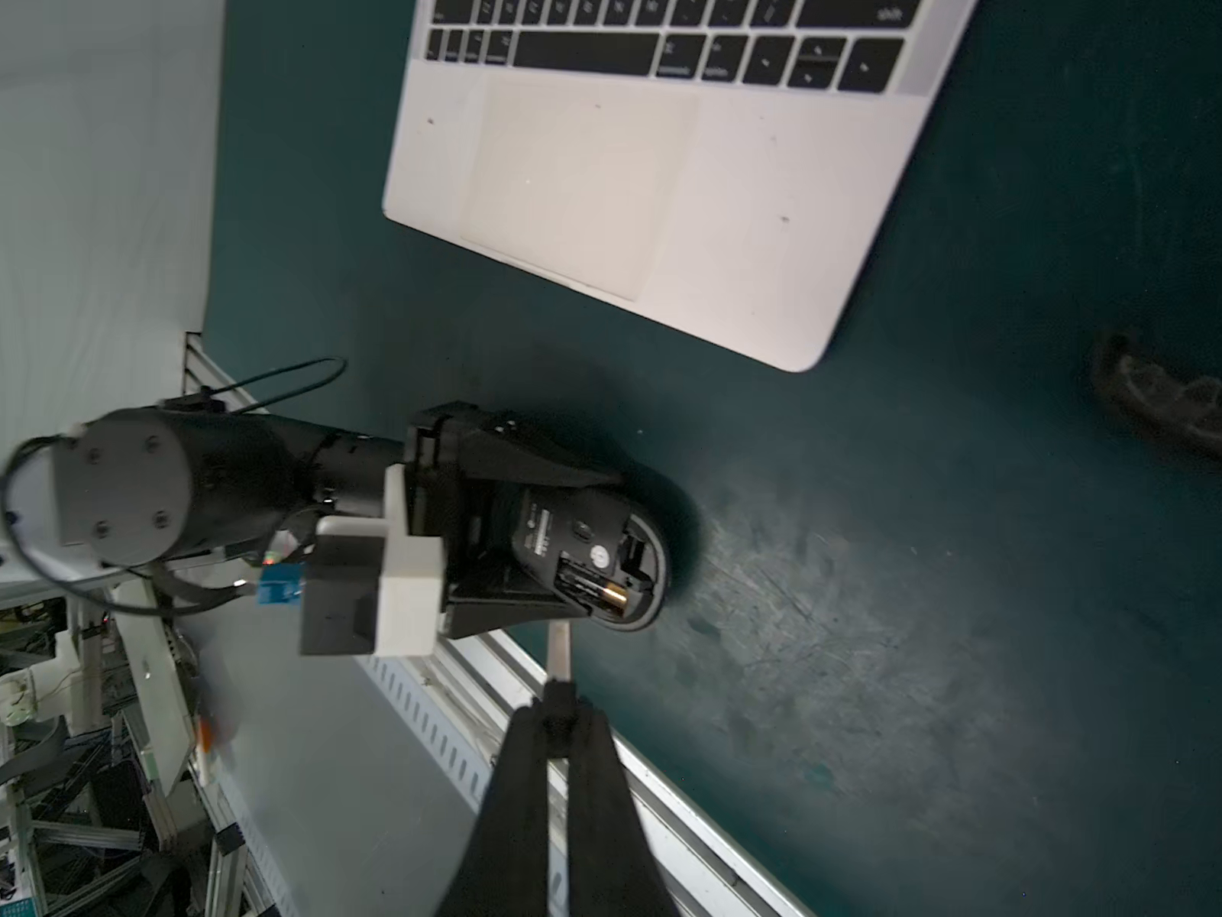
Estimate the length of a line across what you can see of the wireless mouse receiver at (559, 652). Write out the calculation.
Physical span ≈ 1.2 cm
Endpoints: (559, 620), (559, 681)
Span in the image = 681 − 620 = 61 px
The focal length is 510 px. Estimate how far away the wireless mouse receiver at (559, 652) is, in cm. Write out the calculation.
Depth = focal length × physical span ÷ span in the image = 510 × 1.2 ÷ 61 = 10.0 cm
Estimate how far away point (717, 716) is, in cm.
23.9
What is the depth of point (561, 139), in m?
0.27
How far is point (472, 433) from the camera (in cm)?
23.7
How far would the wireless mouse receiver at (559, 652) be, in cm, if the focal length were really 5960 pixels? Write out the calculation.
Depth = focal length × physical span ÷ span in the image = 5960 × 1.2 ÷ 61 = 117.2 cm
